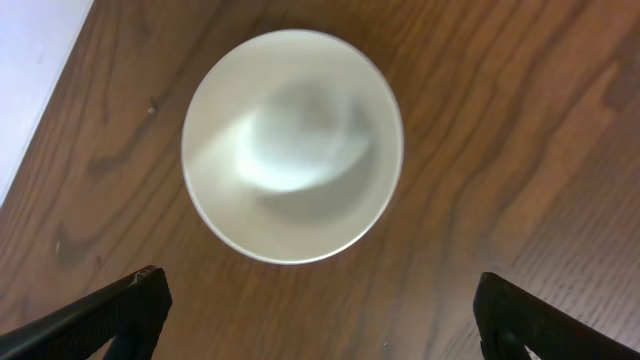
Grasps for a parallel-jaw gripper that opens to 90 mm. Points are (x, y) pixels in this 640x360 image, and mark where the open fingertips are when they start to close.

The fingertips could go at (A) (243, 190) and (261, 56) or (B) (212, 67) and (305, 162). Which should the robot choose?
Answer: B

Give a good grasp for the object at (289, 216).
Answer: [[341, 162], [428, 173]]

